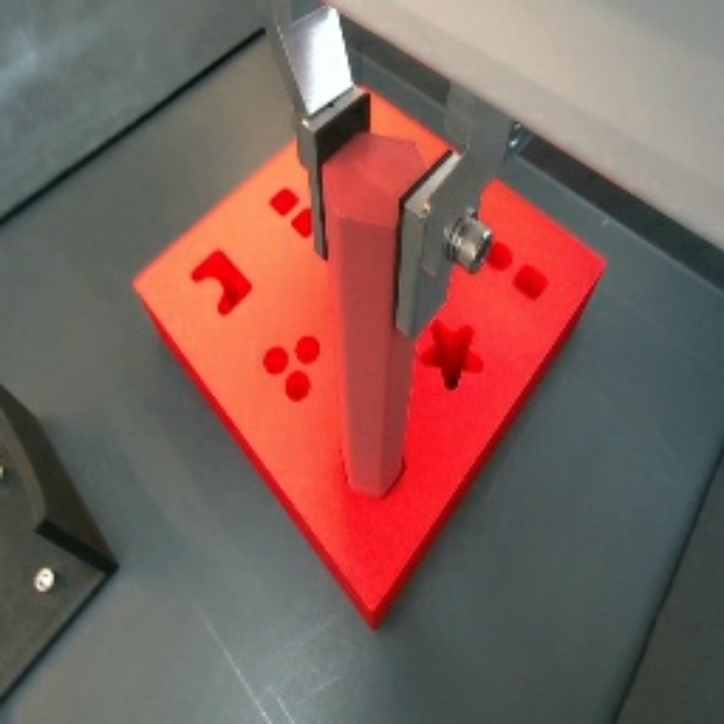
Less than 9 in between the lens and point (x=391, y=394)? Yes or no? Yes
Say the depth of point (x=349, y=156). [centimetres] Approx. 13.0 cm
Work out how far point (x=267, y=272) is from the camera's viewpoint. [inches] Approx. 11.8 in
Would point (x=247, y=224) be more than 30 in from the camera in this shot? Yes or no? No
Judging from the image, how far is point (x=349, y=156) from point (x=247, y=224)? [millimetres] Approx. 204 mm
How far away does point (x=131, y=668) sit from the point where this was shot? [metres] Approx. 0.248 m
